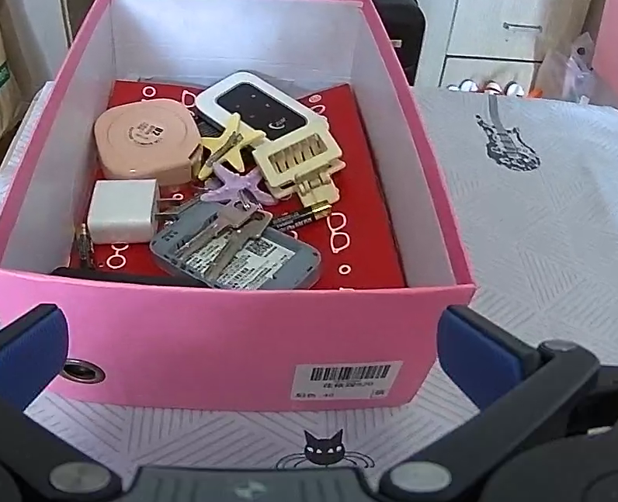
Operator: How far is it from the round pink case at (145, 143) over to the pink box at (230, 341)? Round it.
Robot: 8 inches
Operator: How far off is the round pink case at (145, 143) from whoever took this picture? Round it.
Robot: 15 inches
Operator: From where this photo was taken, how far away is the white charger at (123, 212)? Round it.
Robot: 13 inches
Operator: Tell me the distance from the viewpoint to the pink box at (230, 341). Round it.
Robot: 9 inches
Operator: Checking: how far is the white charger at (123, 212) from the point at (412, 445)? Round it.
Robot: 9 inches
